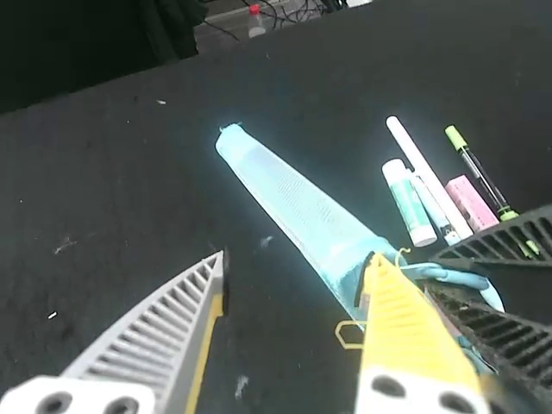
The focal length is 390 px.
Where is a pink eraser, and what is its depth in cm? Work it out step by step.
Position in the image: (470, 203)
Edges: (461, 210), (481, 197)
Size in pixels = √((481 - 461)² + (210 - 197)²) = 24 px
Real size ≈ 1.8 cm
Depth = focal length · real size / size in pixels = 390 · 1.8 / 24 = 29.2 cm
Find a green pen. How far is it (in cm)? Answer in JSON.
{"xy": [474, 168], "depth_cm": 32.6}
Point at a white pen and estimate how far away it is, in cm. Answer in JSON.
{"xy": [418, 165], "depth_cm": 33.0}
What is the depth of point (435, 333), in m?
0.10
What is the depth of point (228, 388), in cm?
28.0
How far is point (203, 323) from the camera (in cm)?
10.3
